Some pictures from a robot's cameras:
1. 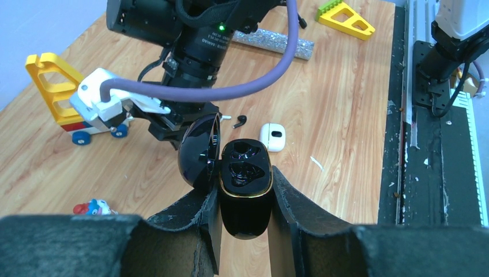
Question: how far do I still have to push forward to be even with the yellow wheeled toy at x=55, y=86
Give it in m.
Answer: 0.198 metres

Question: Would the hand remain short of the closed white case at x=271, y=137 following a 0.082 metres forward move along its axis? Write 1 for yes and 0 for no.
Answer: 1

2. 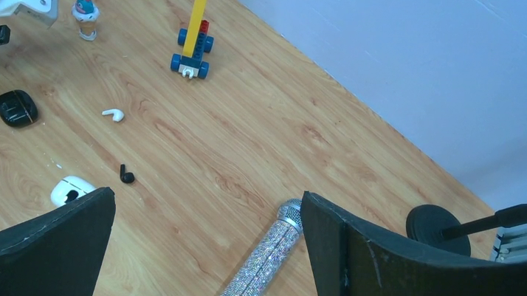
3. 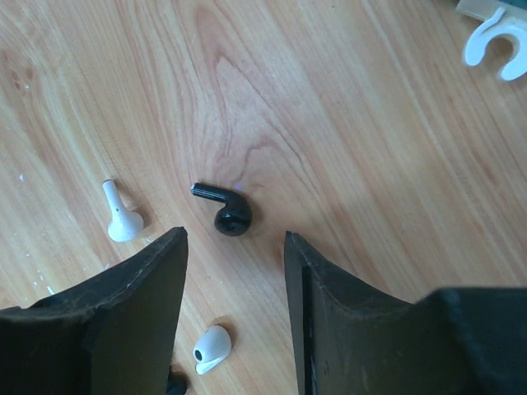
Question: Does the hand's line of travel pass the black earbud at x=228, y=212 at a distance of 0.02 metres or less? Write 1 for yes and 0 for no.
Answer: 1

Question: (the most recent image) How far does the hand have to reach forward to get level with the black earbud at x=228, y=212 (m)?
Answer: 0.008 metres

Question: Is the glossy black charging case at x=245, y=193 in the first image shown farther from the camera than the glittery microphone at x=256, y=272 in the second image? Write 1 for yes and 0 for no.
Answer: 0

